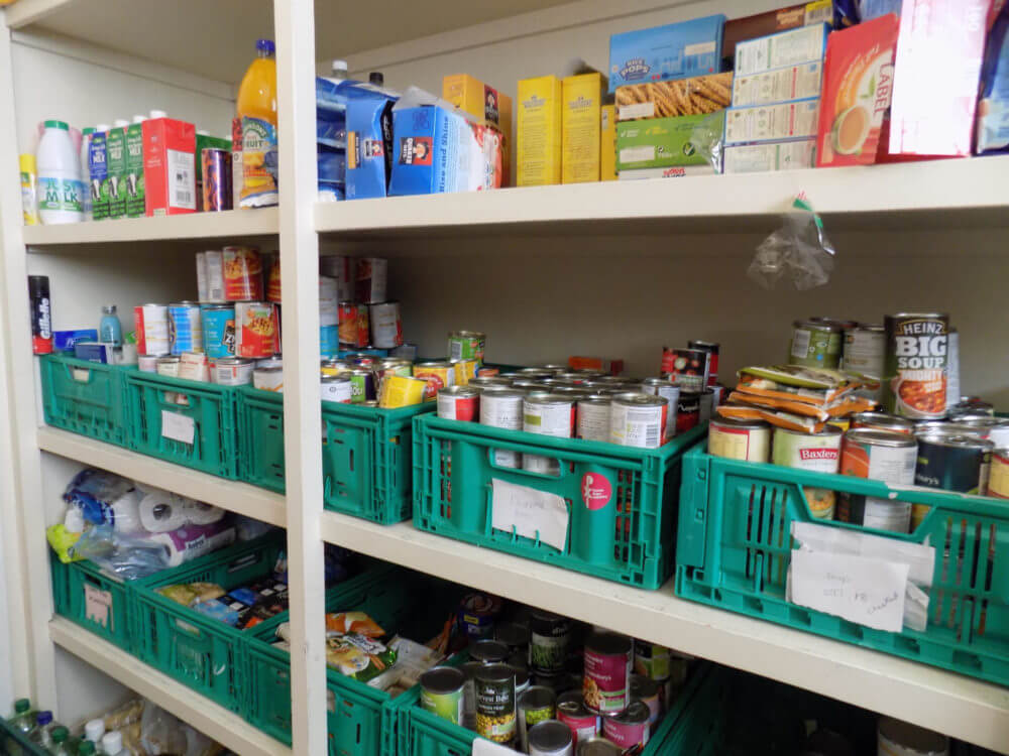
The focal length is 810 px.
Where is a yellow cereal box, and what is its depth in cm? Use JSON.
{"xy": [581, 128], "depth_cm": 125.2}
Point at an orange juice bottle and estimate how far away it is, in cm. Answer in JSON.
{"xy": [259, 128], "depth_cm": 138.8}
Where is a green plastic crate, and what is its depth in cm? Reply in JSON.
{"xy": [593, 522], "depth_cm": 109.0}
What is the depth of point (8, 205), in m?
1.759
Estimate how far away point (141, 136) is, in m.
1.623
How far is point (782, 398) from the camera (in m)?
0.995
